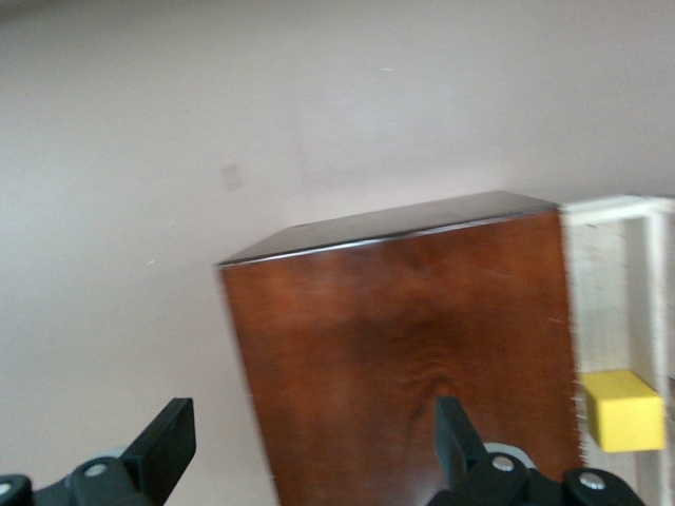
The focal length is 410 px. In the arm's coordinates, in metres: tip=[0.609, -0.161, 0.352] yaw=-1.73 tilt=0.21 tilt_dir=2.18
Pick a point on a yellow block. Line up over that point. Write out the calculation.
Yellow block: at (627, 413)
Going straight down, the gripper lands at: (357, 294)
Error right in the image ≈ 0.229 m
Error up in the image ≈ -0.119 m
Image right, in the arm's axes = (cos(yaw), sin(yaw)) = (cos(-1.73), sin(-1.73)) = (-0.159, -0.987)
Image up, in the arm's axes = (-sin(yaw), cos(yaw)) = (0.987, -0.159)
Move = error right · image right + error up · image up = 0.229 · (-0.159, -0.987) + (-0.119) · (0.987, -0.159) = (-0.154, -0.207) m
Target = tip + move = (0.609, -0.161) + (-0.154, -0.207) = (0.455, -0.368) m
Distance to move = √((-0.154)² + (-0.207)²) = 0.258 m
Lined up before moving (within 0.02 m)? 0.258 ≥ 0.02, so no
